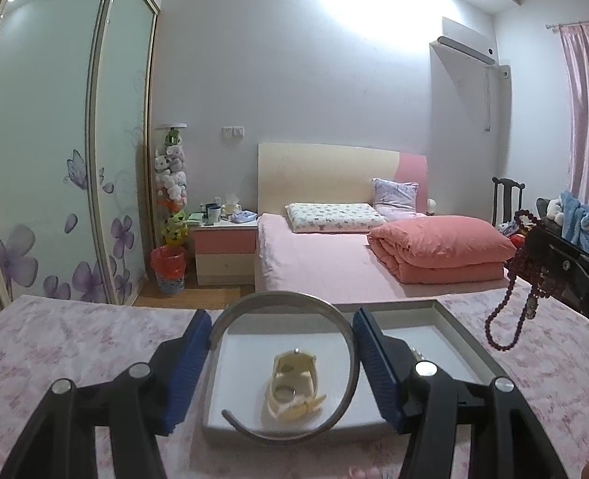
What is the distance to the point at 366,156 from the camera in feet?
7.159

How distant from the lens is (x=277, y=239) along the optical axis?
1.683 metres

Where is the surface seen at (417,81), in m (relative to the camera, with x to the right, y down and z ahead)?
(1.112, -1.417, 2.113)

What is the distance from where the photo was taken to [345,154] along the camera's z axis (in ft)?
7.083

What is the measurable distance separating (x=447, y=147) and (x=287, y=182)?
5.173ft

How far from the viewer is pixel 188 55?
1.795 meters

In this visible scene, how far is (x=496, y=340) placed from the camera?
0.342m

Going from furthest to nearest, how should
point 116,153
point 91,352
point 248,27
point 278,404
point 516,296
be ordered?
point 248,27 → point 116,153 → point 516,296 → point 91,352 → point 278,404

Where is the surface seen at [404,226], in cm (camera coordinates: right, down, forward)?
(54.2, -6.3, 133.4)

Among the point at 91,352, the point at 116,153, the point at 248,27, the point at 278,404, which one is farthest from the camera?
the point at 248,27

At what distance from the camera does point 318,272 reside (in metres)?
1.299

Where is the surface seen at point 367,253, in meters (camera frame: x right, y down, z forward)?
(0.407, 0.076, 1.548)

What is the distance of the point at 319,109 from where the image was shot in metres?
2.087

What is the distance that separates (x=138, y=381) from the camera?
6.4cm

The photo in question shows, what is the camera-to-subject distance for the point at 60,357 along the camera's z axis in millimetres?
254

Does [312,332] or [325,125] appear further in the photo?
[325,125]

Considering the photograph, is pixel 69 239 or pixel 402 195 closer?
pixel 69 239

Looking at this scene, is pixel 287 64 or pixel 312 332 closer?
pixel 312 332

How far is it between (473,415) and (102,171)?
1.692 metres

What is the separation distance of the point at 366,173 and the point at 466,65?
1722 mm

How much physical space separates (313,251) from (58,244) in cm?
128.1

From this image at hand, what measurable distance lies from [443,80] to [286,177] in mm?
1814

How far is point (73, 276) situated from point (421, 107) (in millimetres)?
2812
